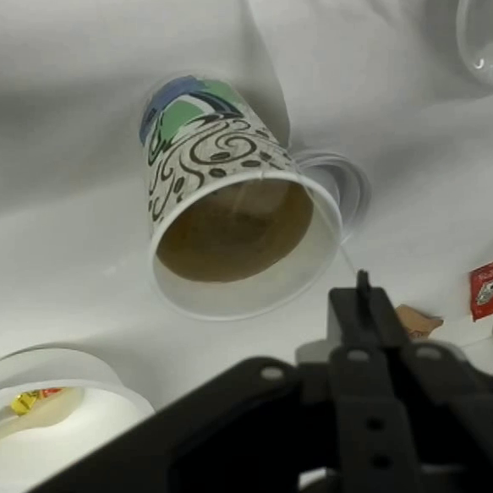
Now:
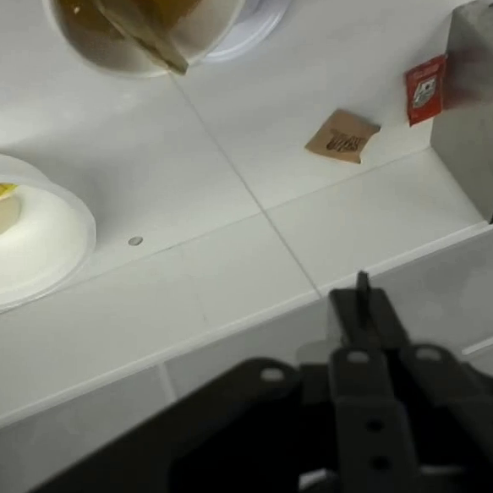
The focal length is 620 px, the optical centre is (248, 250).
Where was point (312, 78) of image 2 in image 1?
[378, 278]
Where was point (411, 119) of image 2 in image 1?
[474, 314]
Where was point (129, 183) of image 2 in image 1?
[191, 372]
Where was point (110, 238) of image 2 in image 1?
hidden
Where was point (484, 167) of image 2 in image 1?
out of view
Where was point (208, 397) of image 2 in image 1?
on the gripper
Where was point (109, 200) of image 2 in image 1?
[169, 387]
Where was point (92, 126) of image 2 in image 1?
[162, 322]
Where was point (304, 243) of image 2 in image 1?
hidden
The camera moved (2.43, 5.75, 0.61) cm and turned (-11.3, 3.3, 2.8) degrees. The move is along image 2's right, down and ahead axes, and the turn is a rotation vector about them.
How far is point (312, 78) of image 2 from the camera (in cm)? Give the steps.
Match in image 1: (378, 278)
Lens distortion: small
Without the rotation = (378, 278) rotated by (11.3, -3.3, -2.8) degrees = (341, 150)
Disparity in y = 150 − 78 = 72 px
Pixels from centre = 150 − 250 = -100 px
Depth = (focal length × move down − pixels from centre × move ahead) ÷ disparity = (620 × 5.75 − (-100) × 0.61) ÷ 72 = (3565 − (-61)) ÷ 72 = 3626 ÷ 72 = 50.4 cm
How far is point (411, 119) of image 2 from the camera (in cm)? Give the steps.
Match in image 1: (474, 314)
Lens distortion: small
Without the rotation = (474, 314) rotated by (11.3, -3.3, -2.8) degrees = (434, 181)
Disparity in y = 181 − 119 = 62 px
Pixels from centre = 181 − 250 = -69 px
Depth = (focal length × move down − pixels from centre × move ahead) ÷ disparity = (620 × 5.75 − (-69) × 0.61) ÷ 62 = (3565 − (-42.09)) ÷ 62 = 3607.09 ÷ 62 = 58.2 cm
